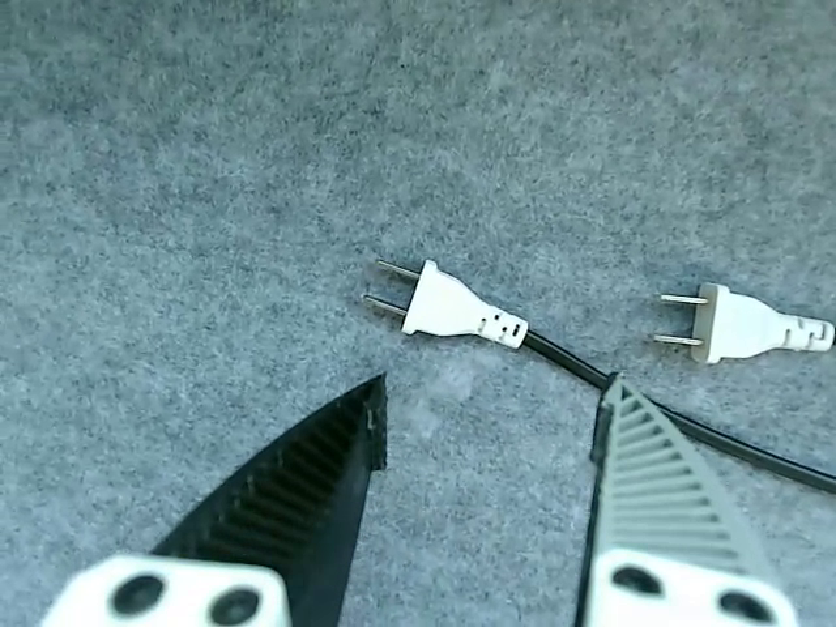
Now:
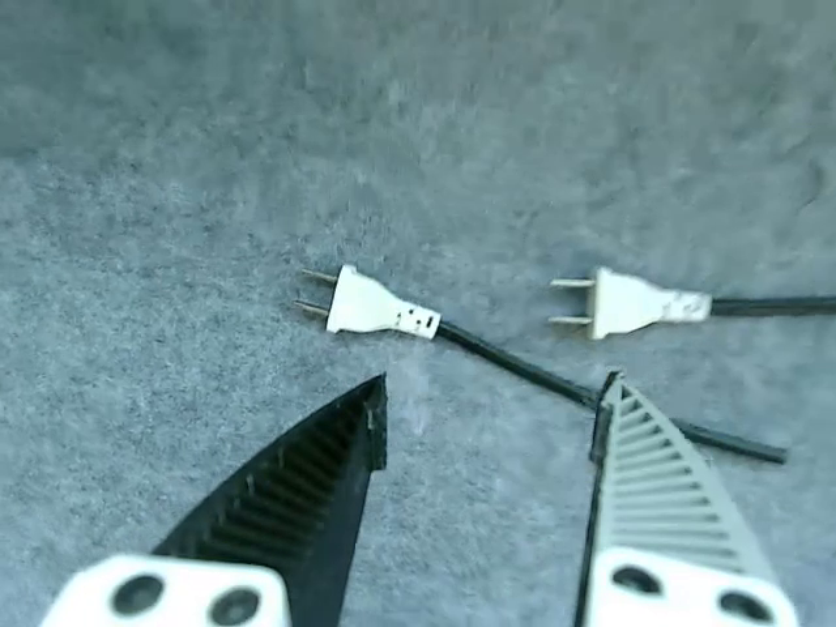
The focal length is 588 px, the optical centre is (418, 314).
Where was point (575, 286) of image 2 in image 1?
[684, 303]
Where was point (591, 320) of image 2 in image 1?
[701, 342]
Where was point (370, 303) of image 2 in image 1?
[453, 305]
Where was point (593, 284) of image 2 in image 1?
[707, 302]
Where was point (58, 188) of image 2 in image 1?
[109, 153]
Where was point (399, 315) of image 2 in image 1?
[483, 320]
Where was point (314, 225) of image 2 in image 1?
[393, 213]
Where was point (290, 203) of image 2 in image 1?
[369, 187]
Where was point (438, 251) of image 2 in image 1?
[530, 252]
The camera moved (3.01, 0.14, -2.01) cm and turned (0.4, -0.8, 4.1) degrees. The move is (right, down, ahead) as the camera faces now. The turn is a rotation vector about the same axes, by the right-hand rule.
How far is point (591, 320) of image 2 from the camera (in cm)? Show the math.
Same point in image 1: (701, 342)
Lens distortion: small
Without the rotation = (701, 342) rotated by (-0.4, 0.8, -4.1) degrees = (713, 326)
Disparity in x = 713 - 591 = 122 px
Pixels from centre = 713 - 418 = 295 px
Depth = (focal length × move right - pixels from centre × move ahead) / disparity = (588 × 3.01 - 295 × (-2.01)) / 122 = (1769.88 - (-592.95)) / 122 = 2362.83 / 122 = 19.4 cm
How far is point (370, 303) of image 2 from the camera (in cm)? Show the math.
Same point in image 1: (453, 305)
Lens distortion: small
Without the rotation = (453, 305) rotated by (-0.4, 0.8, -4.1) degrees = (461, 306)
Disparity in x = 461 - 370 = 91 px
Pixels from centre = 461 - 418 = 43 px
Depth = (focal length × move right - pixels from centre × move ahead) / disparity = (588 × 3.01 - 43 × (-2.01)) / 91 = (1769.88 - (-86.43)) / 91 = 1856.31 / 91 = 20.4 cm
